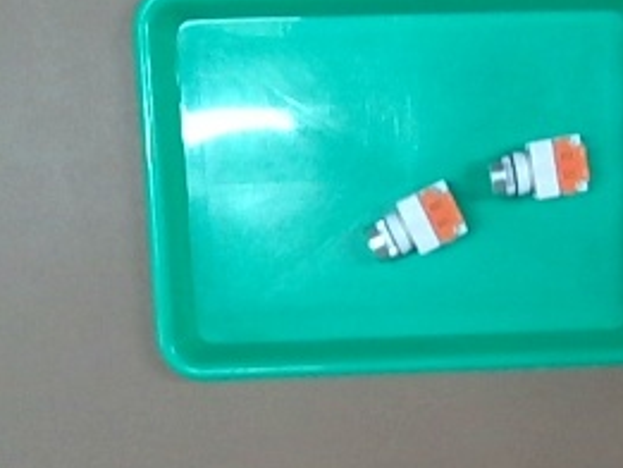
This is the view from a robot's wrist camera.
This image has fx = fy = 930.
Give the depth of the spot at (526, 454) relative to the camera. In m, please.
0.621 m

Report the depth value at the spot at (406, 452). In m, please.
0.630 m

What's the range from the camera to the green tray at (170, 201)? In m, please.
0.627 m

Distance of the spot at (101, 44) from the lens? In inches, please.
25.0 in

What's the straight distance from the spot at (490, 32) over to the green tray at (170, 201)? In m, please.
0.236 m

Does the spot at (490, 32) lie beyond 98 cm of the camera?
No

